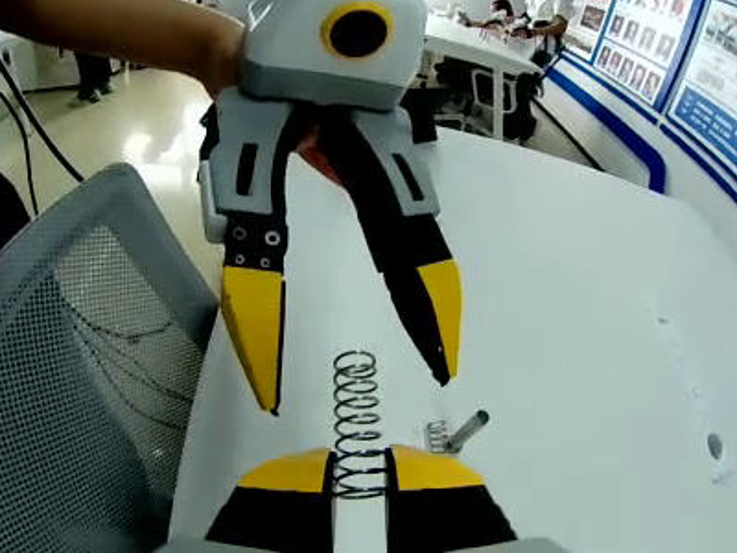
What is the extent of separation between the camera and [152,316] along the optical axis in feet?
0.972

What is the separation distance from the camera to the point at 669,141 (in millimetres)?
1983

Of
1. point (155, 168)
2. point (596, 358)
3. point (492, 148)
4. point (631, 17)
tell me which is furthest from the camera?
point (631, 17)

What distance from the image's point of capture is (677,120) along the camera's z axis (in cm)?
188.7

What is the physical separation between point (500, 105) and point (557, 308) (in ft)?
6.311

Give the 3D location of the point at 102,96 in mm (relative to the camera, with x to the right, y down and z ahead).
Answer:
(-2151, -1441, 2360)

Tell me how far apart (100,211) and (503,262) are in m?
0.444

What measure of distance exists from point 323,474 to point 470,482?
39 mm

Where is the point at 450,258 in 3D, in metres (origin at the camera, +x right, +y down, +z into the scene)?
(0.034, -0.007, 0.160)

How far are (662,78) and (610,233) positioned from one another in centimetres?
256.8

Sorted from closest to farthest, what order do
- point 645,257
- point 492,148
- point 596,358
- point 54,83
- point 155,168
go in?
point 596,358, point 645,257, point 492,148, point 155,168, point 54,83

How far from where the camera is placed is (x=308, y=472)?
9.3 cm

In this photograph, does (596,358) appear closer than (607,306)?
Yes

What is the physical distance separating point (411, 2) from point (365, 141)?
6.6cm

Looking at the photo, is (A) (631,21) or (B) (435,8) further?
(B) (435,8)

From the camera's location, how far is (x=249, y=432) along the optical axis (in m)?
0.273

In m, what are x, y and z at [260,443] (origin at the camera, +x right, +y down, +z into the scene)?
(-0.081, 0.127, 0.268)

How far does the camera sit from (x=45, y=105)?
2195 mm

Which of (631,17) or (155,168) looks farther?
(631,17)

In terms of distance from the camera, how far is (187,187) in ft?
5.644

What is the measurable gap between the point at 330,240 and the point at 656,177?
2.776 metres

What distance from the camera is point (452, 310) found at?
0.500 ft

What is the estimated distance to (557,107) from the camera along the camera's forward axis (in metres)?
3.446
